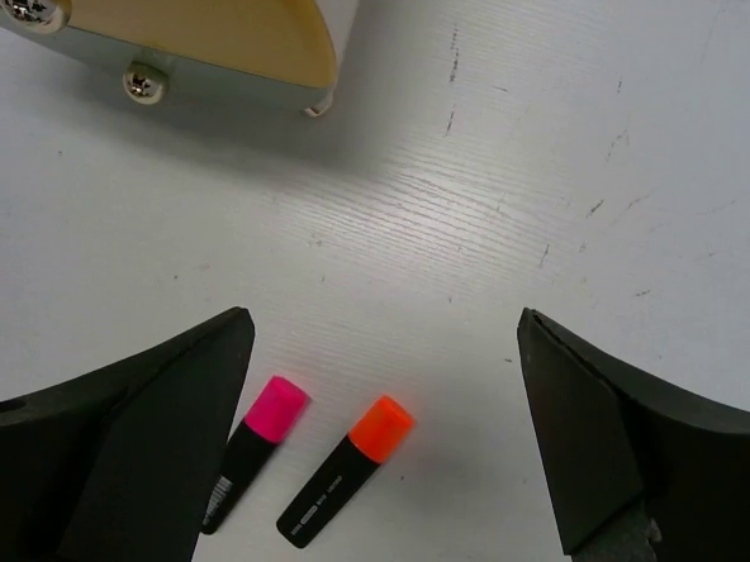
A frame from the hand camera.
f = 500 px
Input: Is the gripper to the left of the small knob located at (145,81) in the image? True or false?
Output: False.
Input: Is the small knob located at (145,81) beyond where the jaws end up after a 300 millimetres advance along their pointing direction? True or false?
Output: False.
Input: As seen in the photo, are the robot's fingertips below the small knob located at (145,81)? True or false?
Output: True.
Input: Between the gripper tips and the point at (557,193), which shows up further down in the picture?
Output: The gripper tips.
